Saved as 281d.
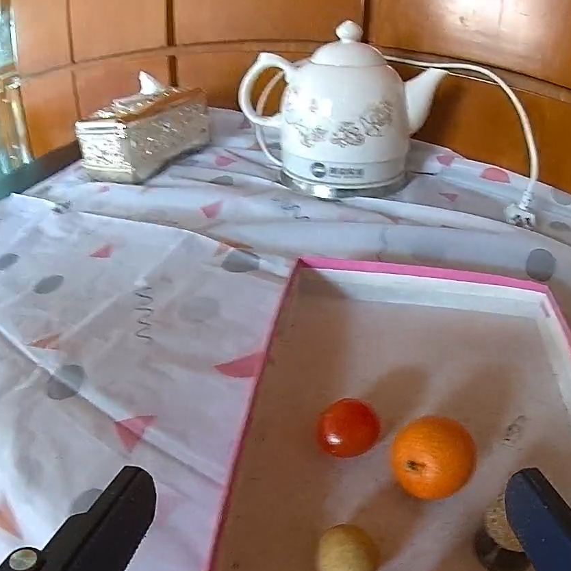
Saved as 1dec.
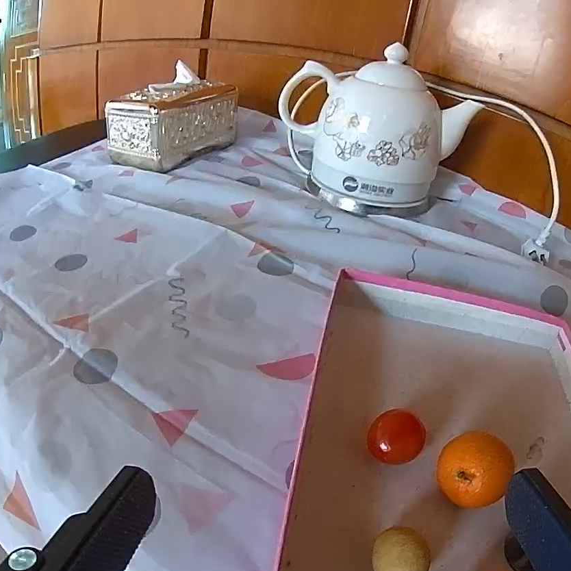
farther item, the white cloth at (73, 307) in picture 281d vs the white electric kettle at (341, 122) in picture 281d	The white electric kettle
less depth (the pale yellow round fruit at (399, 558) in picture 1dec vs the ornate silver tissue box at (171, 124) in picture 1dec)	The pale yellow round fruit
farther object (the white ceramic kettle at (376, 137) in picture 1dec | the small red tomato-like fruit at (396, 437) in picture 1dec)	The white ceramic kettle
